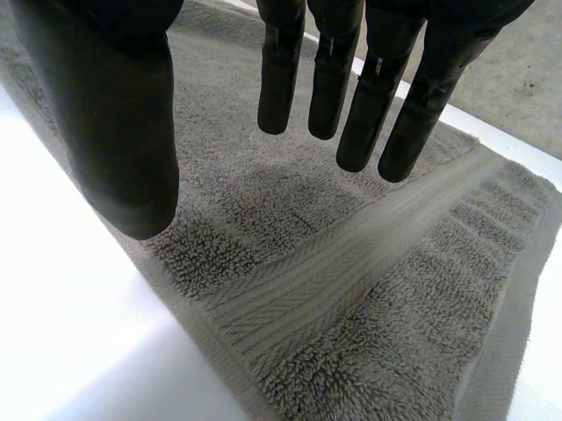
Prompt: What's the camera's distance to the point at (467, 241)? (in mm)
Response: 214 mm

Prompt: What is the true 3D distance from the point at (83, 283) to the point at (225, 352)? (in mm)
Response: 54 mm

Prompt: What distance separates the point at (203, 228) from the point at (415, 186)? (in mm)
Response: 170 mm

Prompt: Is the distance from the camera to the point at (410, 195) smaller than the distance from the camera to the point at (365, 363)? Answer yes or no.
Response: no

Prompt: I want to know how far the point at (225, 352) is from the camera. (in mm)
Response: 113 mm

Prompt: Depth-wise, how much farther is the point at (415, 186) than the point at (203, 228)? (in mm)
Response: 102 mm

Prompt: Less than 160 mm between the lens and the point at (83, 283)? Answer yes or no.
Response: yes

